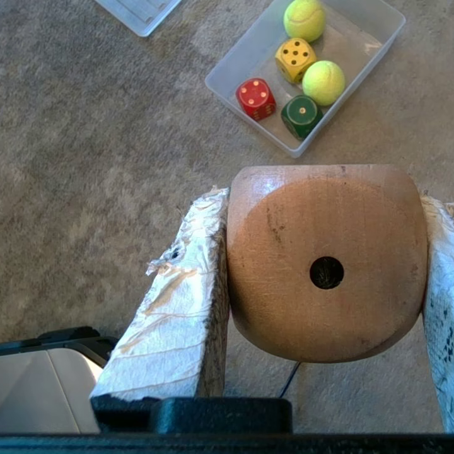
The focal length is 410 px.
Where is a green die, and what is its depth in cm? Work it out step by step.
Position in the image: (301, 114)
Edge pixels: (288, 129), (315, 102)
Size in pixels = sqrt((315 - 288)^2 + (129 - 102)^2) = 38 px
True size: about 5.6 cm
Depth = focal length * true size / size in pixels = 410 * 5.6 / 38 = 60.4 cm
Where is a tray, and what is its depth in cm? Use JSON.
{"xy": [365, 23], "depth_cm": 63.5}
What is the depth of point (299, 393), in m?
0.594
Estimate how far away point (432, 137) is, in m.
0.635
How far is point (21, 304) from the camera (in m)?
0.633
